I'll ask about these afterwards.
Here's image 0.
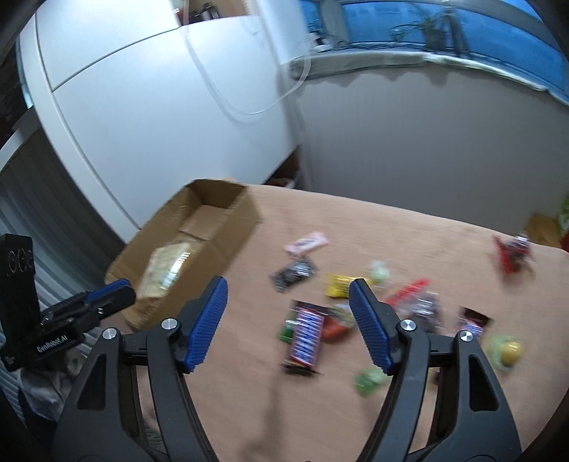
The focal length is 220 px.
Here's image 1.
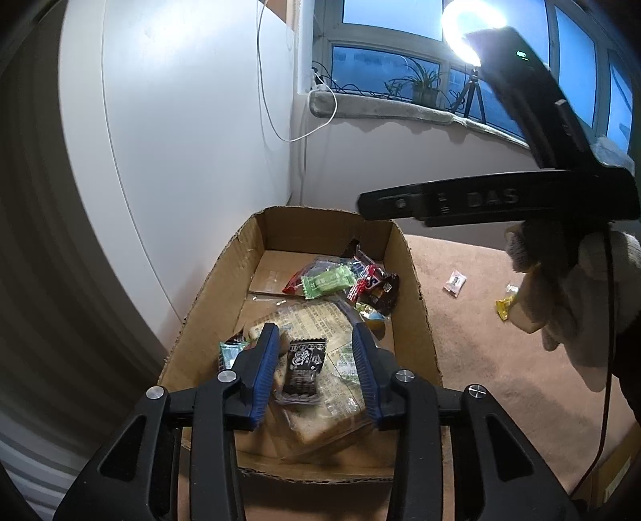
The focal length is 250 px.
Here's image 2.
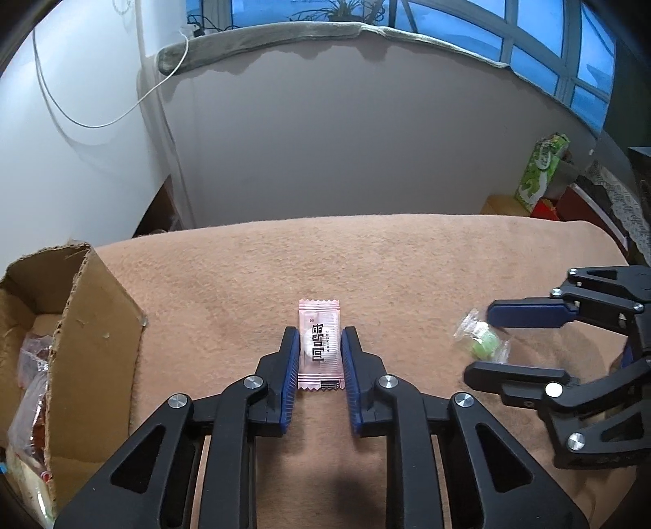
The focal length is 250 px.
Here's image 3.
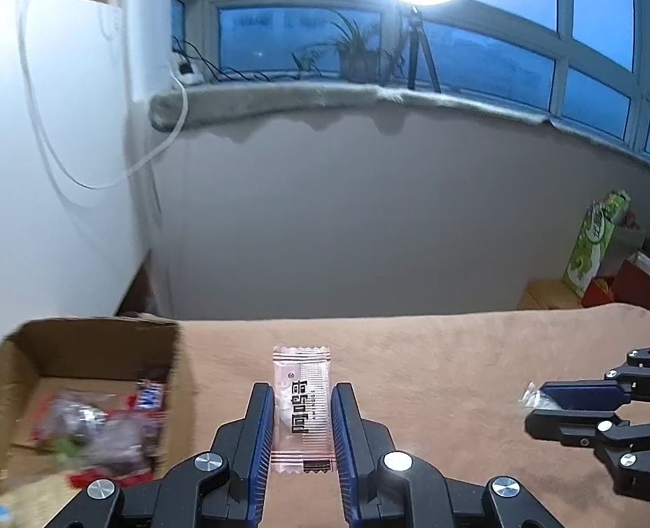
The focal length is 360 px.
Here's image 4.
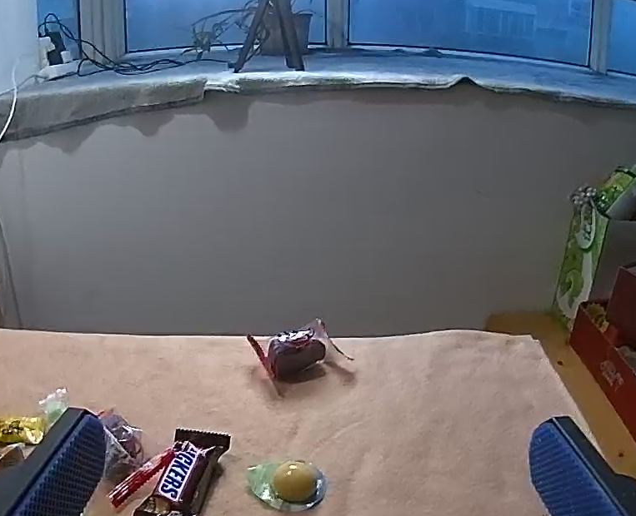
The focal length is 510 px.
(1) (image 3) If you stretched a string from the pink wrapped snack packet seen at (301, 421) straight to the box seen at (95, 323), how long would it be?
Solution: Around 20 cm
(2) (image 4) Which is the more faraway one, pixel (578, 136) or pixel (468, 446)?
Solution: Pixel (578, 136)
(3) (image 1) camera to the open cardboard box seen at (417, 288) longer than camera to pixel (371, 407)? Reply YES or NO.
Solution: YES
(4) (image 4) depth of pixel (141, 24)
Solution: Around 140 cm
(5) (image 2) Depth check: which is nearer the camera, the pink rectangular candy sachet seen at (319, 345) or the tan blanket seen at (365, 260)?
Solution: The pink rectangular candy sachet
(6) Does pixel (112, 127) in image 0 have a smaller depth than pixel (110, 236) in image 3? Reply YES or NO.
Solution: YES
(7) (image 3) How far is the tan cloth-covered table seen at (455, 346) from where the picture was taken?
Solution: Around 31 cm
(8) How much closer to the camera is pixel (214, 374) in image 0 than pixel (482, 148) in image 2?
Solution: 35 cm
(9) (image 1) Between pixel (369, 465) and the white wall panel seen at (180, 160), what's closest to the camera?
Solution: Pixel (369, 465)
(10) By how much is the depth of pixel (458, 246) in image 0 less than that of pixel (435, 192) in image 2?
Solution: 45 cm
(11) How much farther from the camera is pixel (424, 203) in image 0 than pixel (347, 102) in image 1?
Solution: 12 cm
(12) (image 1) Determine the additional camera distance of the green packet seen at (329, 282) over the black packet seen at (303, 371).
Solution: Around 7 cm
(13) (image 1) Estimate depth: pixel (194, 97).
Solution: Around 18 cm
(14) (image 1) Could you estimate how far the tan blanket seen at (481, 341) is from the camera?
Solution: Around 22 cm
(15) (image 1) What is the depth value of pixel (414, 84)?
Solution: Around 92 cm
